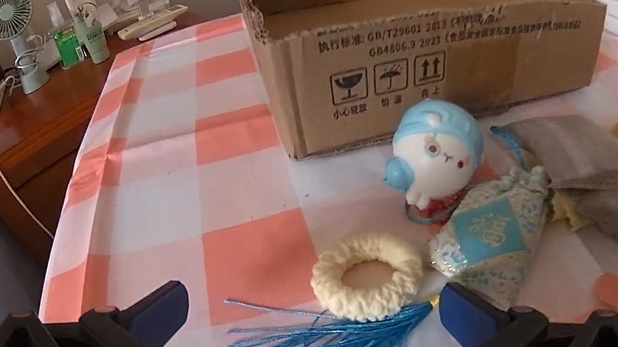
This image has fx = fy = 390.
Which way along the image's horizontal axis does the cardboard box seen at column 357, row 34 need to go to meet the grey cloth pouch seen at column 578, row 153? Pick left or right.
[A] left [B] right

B

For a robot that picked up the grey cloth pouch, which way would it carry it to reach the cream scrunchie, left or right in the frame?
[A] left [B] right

A

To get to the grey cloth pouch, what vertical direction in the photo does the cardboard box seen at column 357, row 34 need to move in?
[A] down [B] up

A

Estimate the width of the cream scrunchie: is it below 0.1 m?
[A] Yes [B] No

A

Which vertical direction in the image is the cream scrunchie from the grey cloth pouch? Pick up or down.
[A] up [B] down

B

